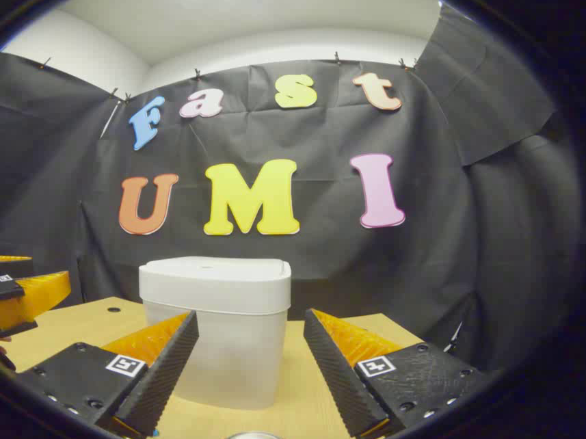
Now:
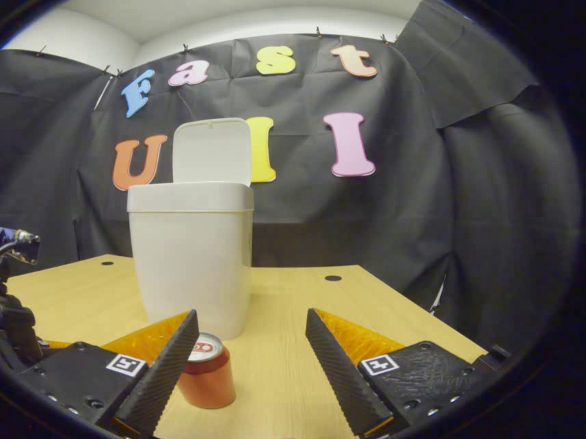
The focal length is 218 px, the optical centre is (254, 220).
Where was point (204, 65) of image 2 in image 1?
[218, 94]
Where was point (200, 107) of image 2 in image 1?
[214, 144]
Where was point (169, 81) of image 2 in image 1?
[181, 112]
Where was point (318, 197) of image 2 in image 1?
[345, 251]
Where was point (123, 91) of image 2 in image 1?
[131, 119]
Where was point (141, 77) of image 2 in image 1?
[150, 105]
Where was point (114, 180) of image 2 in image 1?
[121, 221]
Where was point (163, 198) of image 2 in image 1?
[191, 296]
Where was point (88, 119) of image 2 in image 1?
[94, 147]
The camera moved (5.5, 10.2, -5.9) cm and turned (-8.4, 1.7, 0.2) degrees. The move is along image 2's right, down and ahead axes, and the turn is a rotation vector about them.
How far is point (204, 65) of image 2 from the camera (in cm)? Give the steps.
In image 1: (218, 94)
Lens distortion: too large to triangulate
Depth ~ 85.2 cm
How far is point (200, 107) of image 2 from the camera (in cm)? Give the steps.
In image 1: (214, 144)
Lens distortion: too large to triangulate
Depth ~ 85.0 cm
